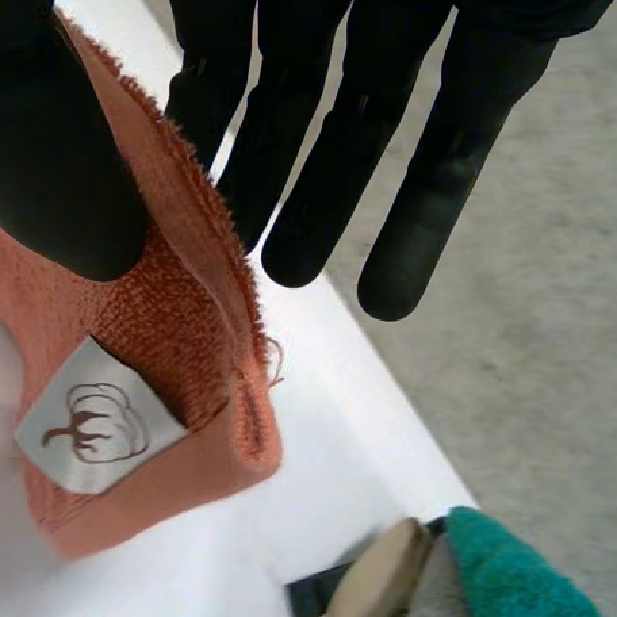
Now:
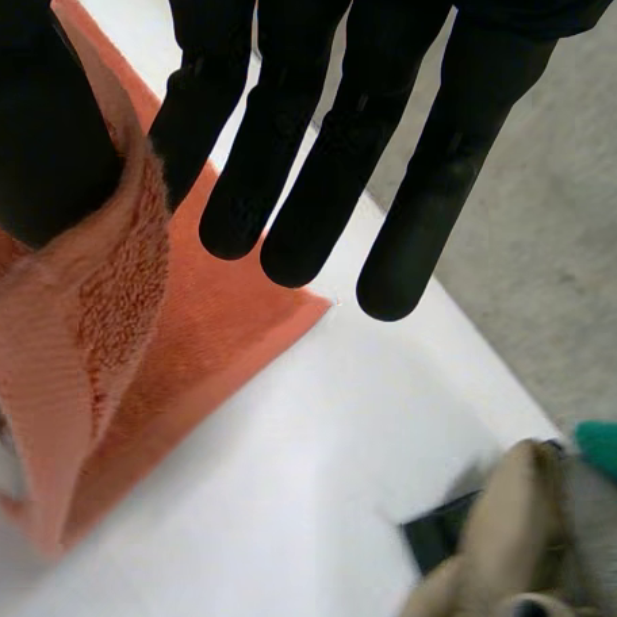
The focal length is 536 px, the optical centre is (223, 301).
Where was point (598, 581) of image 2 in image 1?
out of view
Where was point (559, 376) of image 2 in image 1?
[478, 453]
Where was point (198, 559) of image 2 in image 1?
[98, 603]
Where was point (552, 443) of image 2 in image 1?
[439, 520]
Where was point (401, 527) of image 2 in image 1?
[285, 586]
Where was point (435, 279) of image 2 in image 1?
[376, 354]
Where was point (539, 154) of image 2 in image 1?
[469, 256]
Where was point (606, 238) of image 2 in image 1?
[522, 335]
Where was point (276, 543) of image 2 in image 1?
[167, 593]
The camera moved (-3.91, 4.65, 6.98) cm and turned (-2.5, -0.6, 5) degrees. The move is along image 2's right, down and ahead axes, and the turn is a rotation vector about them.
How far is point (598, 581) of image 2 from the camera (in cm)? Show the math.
Match in image 1: out of view, so can't triangulate
Depth by eye: about 20.9 cm
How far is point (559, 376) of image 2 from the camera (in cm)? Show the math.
Match in image 1: (478, 453)
Lens distortion: small
With the camera's turn undone = (478, 453) rotated by (2.5, 0.6, -5) degrees = (493, 406)
Disparity in x = 493 - 559 = -66 px
Pixels from centre = 493 - 223 = 270 px
Depth = (focal length * move right - pixels from centre * move ahead) / disparity = (536 * (-3.91) - 270 * 6.98) / (-66) = (-2095.76 - 1884.6) / (-66) = -3980.36 / (-66) = 60.3 cm
